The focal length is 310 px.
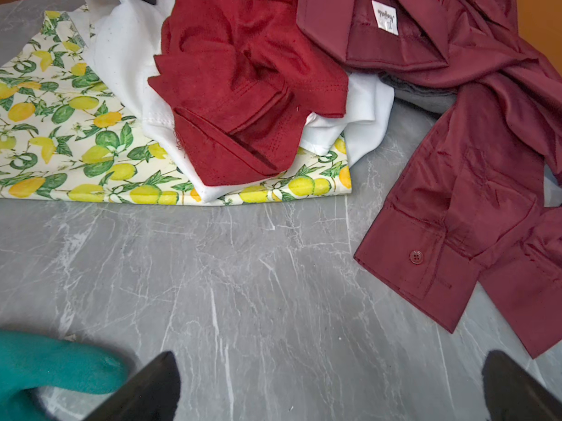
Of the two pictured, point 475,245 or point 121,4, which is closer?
point 475,245

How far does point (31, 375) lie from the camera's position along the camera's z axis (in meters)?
0.209

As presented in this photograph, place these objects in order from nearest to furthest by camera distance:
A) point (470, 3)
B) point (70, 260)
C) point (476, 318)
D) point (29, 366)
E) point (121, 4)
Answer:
1. point (29, 366)
2. point (476, 318)
3. point (70, 260)
4. point (121, 4)
5. point (470, 3)

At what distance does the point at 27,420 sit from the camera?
21.2 cm

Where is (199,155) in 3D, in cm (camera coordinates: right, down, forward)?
(-6.2, -4.2, 25.6)

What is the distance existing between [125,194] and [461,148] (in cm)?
29.8

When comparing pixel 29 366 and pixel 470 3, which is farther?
pixel 470 3

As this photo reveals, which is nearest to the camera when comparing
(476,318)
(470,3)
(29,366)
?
(29,366)

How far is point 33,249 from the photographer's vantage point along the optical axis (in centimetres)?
26.8

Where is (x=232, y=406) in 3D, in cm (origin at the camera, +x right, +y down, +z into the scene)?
(-2.9, 11.8, 21.6)

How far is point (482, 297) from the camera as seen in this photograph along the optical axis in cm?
24.4

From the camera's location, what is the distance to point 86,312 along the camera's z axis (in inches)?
9.68

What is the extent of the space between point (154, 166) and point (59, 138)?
91 millimetres

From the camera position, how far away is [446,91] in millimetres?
289

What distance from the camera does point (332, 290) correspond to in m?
0.249

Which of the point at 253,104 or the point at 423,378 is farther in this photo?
the point at 253,104

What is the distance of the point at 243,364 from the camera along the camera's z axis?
0.743 ft

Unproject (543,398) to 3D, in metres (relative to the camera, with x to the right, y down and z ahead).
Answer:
(0.060, 0.040, 0.064)

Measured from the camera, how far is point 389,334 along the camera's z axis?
23.2 cm

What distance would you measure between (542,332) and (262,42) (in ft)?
1.068

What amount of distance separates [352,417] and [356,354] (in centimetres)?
3.6

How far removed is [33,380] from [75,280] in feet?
0.214

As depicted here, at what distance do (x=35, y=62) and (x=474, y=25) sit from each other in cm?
50.7
